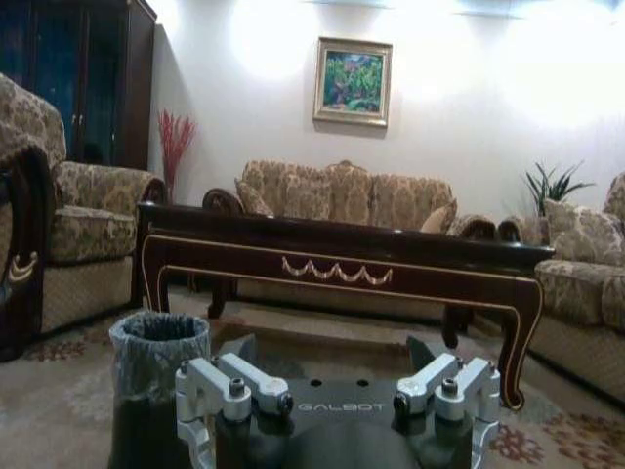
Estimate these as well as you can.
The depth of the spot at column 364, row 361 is 160.6 centimeters.
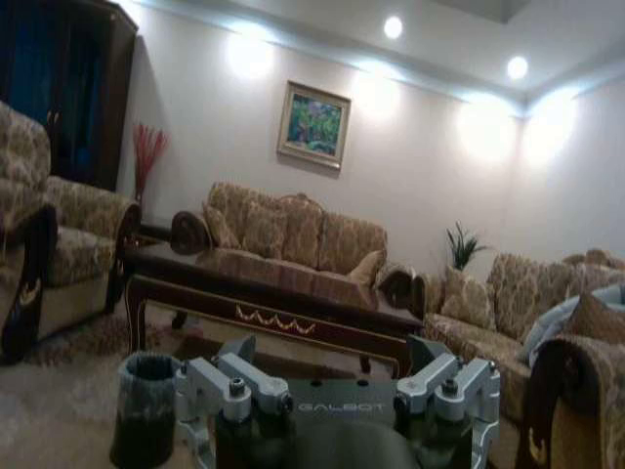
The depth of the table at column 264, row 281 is 180.4 centimeters.
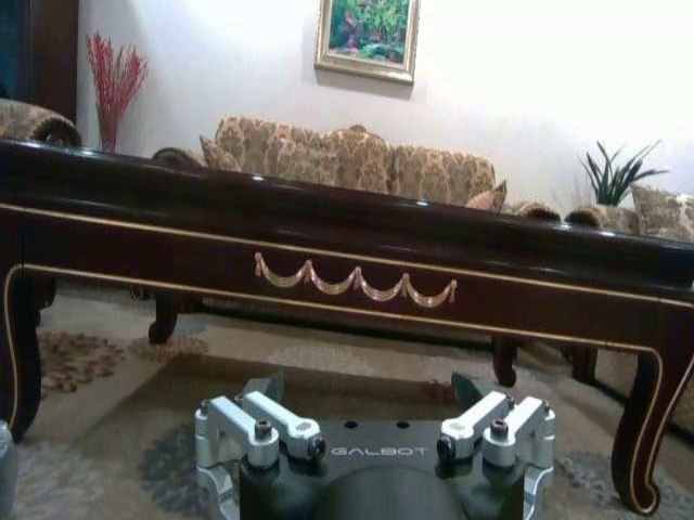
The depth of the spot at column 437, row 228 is 77.2 centimeters.
